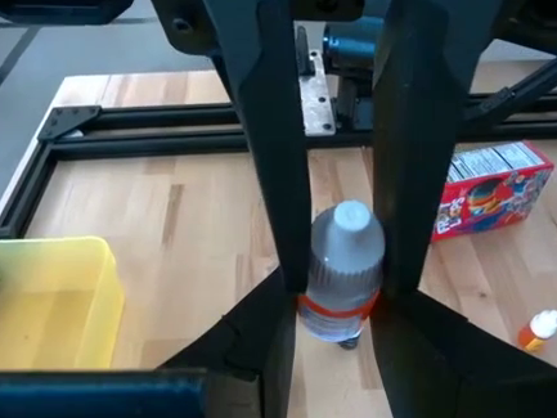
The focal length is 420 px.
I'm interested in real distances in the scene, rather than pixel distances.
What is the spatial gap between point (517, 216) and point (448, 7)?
1.310ft

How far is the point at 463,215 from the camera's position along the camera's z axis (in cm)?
38.5

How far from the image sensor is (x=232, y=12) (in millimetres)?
70

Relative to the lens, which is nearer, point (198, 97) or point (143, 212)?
point (143, 212)

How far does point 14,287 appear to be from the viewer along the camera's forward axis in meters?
0.372

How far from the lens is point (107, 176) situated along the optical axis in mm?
475

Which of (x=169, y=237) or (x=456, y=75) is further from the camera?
(x=169, y=237)

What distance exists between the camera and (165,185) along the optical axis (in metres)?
0.464

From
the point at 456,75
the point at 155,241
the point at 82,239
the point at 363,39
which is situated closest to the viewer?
the point at 456,75

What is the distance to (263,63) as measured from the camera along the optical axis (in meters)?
0.071

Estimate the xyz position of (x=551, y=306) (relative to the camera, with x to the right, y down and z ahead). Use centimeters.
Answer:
(24.1, 8.6, 35.5)

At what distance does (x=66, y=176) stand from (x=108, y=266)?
0.650 ft

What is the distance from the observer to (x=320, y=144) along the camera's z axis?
49.2 centimetres

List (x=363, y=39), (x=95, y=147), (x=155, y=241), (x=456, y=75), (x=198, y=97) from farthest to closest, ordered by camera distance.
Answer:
(x=198, y=97)
(x=95, y=147)
(x=155, y=241)
(x=363, y=39)
(x=456, y=75)

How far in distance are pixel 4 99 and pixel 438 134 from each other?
2.434m

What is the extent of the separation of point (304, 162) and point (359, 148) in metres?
0.438

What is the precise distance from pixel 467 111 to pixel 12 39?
2720 mm

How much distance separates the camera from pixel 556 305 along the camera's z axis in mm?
356

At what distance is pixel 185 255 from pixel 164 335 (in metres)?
0.081

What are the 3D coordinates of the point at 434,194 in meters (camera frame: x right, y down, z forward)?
(0.027, -0.002, 0.072)

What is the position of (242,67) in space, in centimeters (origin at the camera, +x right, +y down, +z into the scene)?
(-0.6, -2.4, 7.1)

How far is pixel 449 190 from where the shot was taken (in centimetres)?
35.6

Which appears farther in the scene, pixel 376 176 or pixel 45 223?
pixel 45 223
